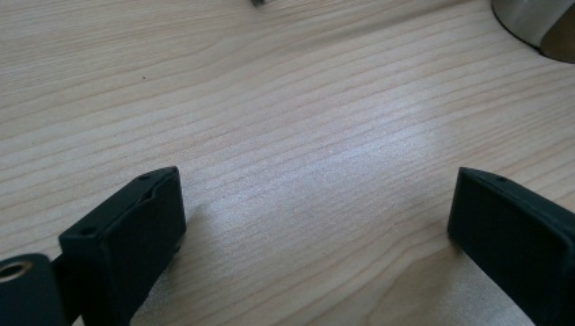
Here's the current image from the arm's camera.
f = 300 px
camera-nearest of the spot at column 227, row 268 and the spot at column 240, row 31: The spot at column 227, row 268
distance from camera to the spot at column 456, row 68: 13.3 centimeters
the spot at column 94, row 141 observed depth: 11.7 centimeters
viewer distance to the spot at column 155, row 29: 14.5 centimeters
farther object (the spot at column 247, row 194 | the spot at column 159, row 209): The spot at column 247, row 194
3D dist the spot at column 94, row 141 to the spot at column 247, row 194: 6.6 centimeters
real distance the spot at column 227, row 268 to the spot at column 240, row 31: 11.0 centimeters
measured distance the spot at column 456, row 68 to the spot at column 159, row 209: 13.6 centimeters
